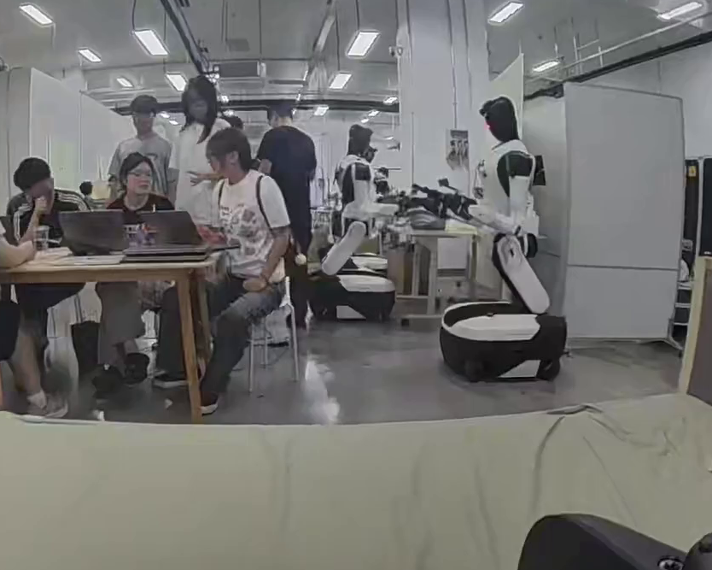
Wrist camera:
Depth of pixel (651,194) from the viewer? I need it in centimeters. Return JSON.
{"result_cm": 301.2}
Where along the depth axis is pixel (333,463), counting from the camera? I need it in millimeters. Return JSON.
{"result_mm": 889}
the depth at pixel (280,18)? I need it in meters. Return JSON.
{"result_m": 7.521}
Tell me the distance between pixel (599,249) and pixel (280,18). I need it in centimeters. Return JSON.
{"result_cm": 683.2}
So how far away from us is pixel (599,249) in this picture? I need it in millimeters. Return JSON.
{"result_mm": 3082}
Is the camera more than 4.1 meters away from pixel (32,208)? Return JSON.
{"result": false}
